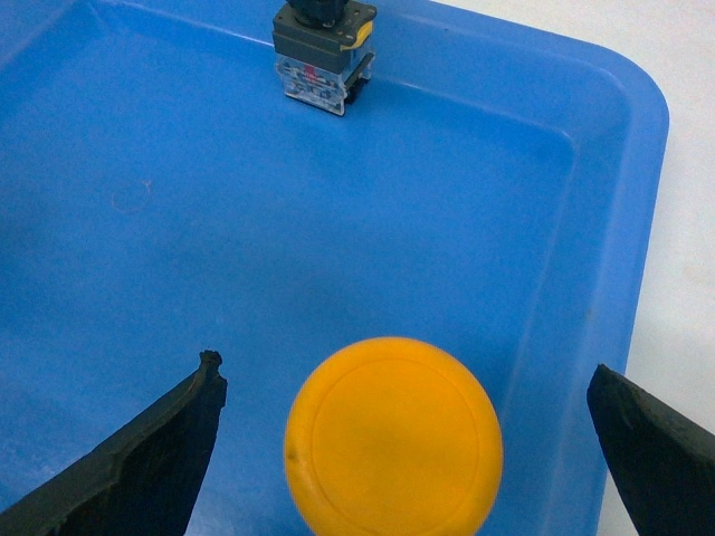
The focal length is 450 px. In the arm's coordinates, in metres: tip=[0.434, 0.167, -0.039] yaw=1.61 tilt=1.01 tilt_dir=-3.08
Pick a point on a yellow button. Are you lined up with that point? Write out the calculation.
Yellow button: at (393, 437)
Spot straight below the gripper: (403, 380)
Offset right in the image ≈ -0.003 m
Offset up in the image ≈ -0.015 m
Image right, in the arm's axes = (cos(yaw), sin(yaw)) = (cos(1.61), sin(1.61)) = (-0.039, 0.999)
Image up, in the arm's axes = (-sin(yaw), cos(yaw)) = (-0.999, -0.039)
Move = offset right × image right + offset up × image up = -0.003 × (-0.039, 0.999) + (-0.015) × (-0.999, -0.039) = (0.015, -0.002) m
Target = tip + move = (0.434, 0.167) + (0.015, -0.002) = (0.449, 0.165) m
Length of the move = √(0.015² + (-0.002)²) = 0.015 m
Lined up (within 0.02 m)? 0.015 < 0.02, so yes
